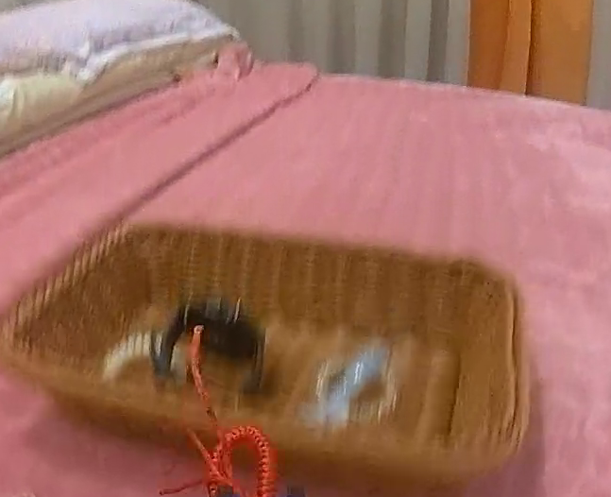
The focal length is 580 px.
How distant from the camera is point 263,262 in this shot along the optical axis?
41.2cm

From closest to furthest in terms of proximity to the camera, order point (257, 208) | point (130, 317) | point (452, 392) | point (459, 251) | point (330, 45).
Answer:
point (452, 392) → point (130, 317) → point (459, 251) → point (257, 208) → point (330, 45)

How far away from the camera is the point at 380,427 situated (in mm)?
297

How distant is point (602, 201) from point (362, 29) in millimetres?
1439

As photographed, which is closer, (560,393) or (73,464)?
(73,464)

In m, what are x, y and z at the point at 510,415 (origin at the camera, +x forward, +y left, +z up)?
(0.241, -0.093, -0.071)

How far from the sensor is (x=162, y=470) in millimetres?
286

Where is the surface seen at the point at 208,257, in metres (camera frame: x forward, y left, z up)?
(0.423, 0.071, -0.006)

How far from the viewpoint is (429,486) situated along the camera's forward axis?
0.243 meters

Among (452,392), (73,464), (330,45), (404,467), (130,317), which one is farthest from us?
(330,45)

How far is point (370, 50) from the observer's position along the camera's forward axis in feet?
6.379

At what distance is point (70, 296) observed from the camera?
35.4 cm

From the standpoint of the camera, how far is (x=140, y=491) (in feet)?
0.887

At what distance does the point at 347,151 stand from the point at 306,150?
5.8 centimetres

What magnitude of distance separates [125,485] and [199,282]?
18.0 cm

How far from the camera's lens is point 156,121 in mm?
935

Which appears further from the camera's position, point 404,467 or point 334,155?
point 334,155

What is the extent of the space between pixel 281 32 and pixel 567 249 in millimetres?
1697

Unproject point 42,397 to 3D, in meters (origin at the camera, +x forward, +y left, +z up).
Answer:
(0.336, 0.169, -0.090)

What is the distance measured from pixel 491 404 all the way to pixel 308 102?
93.3 cm

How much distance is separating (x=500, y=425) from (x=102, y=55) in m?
0.893

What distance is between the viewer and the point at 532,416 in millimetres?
321

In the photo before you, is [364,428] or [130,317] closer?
[364,428]
